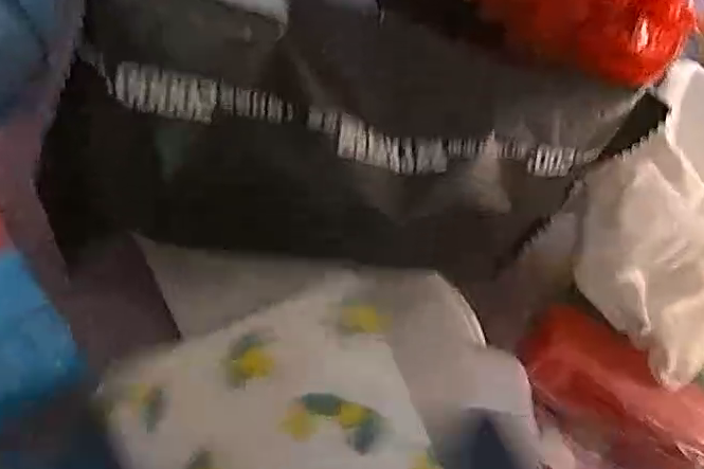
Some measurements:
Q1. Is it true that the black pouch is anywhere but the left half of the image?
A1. no

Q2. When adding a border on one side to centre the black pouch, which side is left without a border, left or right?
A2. right

